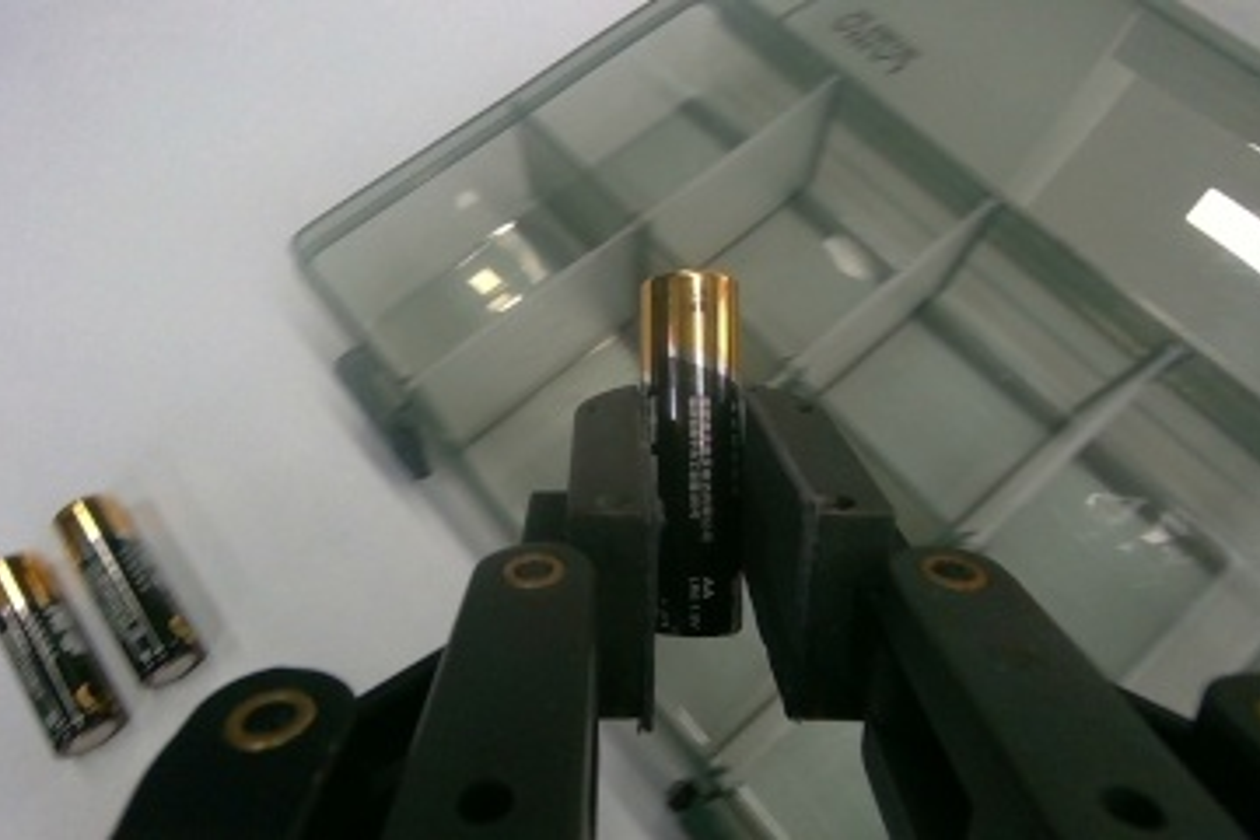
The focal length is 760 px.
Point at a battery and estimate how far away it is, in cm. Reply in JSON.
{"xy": [57, 670], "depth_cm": 17.0}
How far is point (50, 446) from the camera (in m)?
0.20
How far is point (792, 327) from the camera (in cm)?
20.3
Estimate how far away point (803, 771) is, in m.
0.16
